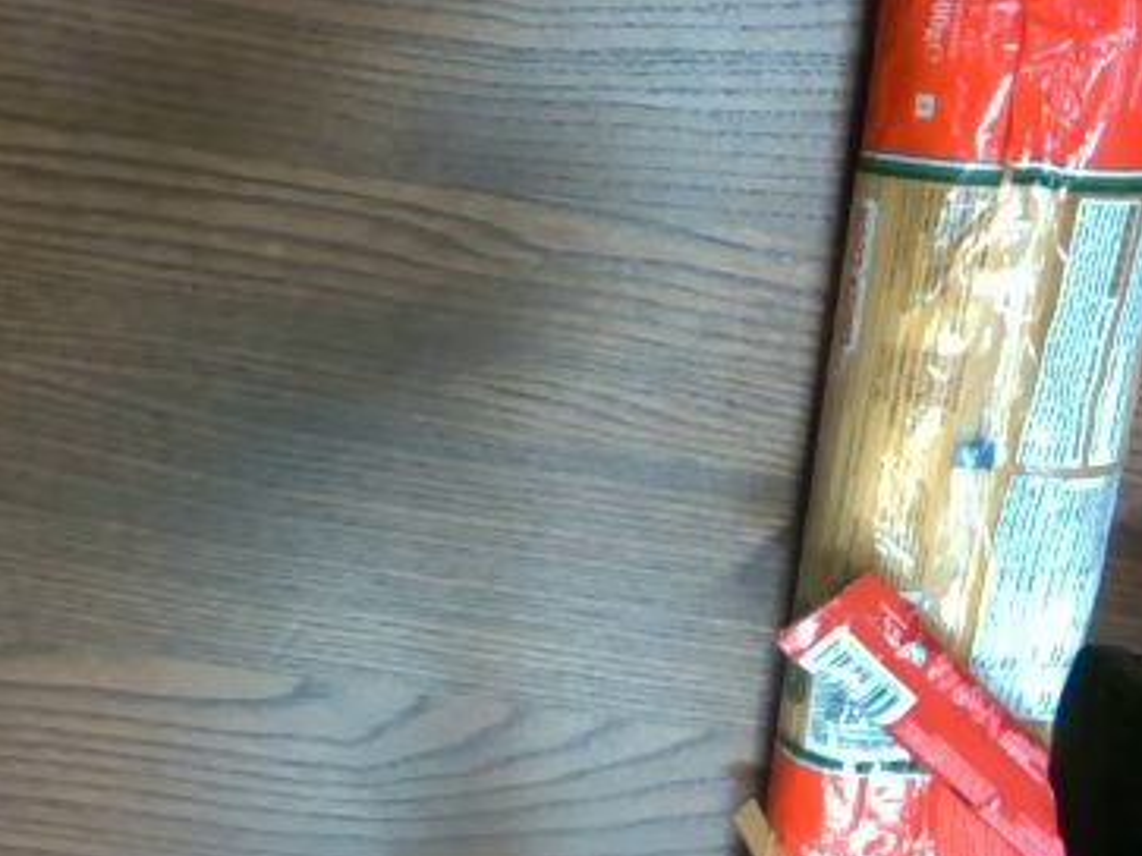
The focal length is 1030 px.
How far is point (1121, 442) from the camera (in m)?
0.282
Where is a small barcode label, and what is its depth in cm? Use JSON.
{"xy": [847, 668], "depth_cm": 29.8}
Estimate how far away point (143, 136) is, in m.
0.282
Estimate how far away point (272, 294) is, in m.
0.294
